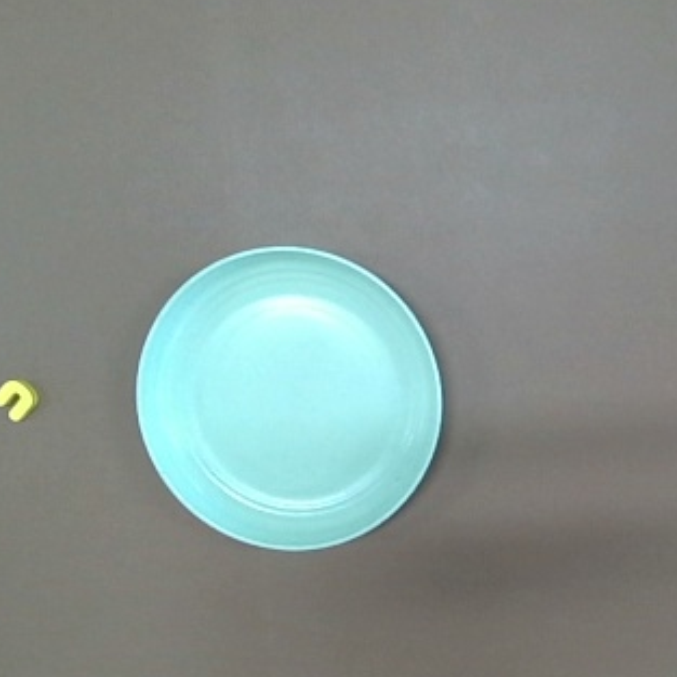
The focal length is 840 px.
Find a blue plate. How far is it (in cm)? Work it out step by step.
Pixel: (288, 381)
Opposite edges: (137, 397), (440, 397)
Apparent size = 440 - 137 = 303 px
Physical size ~ 19.8 cm
Depth = focal length * physical size / apparent size = 840 * 19.8 / 303 = 54.9 cm
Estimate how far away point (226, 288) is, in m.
0.545
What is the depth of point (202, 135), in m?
0.542
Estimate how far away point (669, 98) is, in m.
0.525
